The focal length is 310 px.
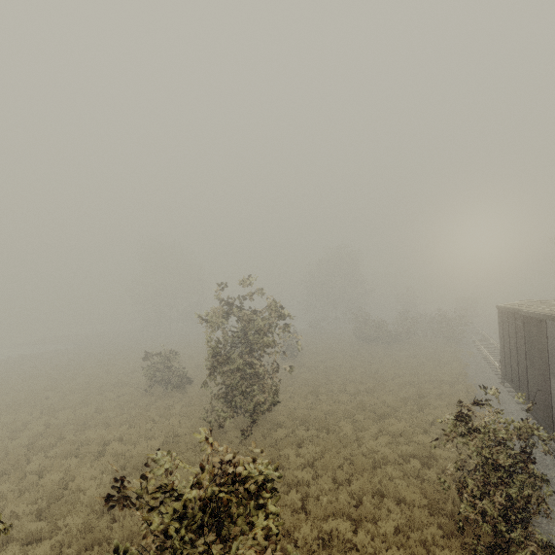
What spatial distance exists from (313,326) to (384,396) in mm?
34963

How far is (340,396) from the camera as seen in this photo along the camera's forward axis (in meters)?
18.2

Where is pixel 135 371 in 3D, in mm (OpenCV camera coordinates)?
(-11955, 8034, 25722)

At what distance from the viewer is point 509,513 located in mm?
6589

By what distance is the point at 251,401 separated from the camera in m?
12.4

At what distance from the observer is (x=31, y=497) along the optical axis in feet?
29.3

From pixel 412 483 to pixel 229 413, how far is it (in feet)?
21.3

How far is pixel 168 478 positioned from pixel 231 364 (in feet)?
24.4

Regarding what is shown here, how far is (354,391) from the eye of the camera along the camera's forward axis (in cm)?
1897

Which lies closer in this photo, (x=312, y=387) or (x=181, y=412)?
(x=181, y=412)

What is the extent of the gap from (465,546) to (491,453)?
2119 millimetres

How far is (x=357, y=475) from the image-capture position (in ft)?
31.0

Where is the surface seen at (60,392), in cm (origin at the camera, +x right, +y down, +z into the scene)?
(-1520, 812, 2129)

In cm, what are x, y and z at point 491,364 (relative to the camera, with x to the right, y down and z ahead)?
(1604, 667, 2339)

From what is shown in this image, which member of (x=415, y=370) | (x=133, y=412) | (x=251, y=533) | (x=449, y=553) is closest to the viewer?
(x=251, y=533)

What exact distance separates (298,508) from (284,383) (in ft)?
41.3

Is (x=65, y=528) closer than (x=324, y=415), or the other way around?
(x=65, y=528)

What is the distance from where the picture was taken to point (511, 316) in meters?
13.6

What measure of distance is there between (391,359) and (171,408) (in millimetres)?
19300

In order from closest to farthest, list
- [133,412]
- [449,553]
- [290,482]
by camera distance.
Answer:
[449,553] < [290,482] < [133,412]

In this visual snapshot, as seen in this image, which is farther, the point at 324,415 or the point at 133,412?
the point at 133,412

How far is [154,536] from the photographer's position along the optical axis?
16.9 feet
